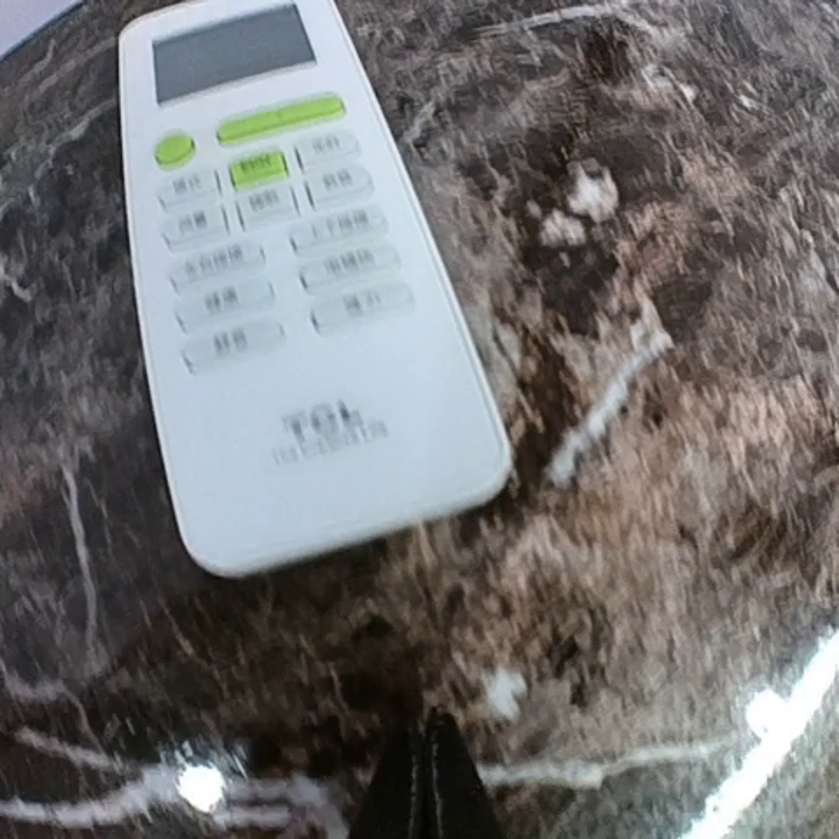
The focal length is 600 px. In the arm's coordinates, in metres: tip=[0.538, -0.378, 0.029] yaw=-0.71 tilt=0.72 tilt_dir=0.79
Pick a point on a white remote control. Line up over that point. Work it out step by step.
White remote control: pixel (327, 418)
Where the gripper would land: (424, 733)
Offset right in the image ≈ -0.016 m
Offset up in the image ≈ 0.054 m
Image right, in the arm's axes = (cos(yaw), sin(yaw)) = (cos(-0.71), sin(-0.71)) = (0.758, -0.652)
Image up, in the arm's axes = (-sin(yaw), cos(yaw)) = (0.652, 0.758)
Move = offset right × image right + offset up × image up = -0.016 × (0.758, -0.652) + 0.054 × (0.652, 0.758) = (0.023, 0.051) m
New position = tip + move = (0.538, -0.378) + (0.023, 0.051) = (0.561, -0.327) m
Length of the move = √(0.023² + 0.051²) = 0.056 m
Lined up before the move (within 0.02 m)? 0.056 ≥ 0.02, so no
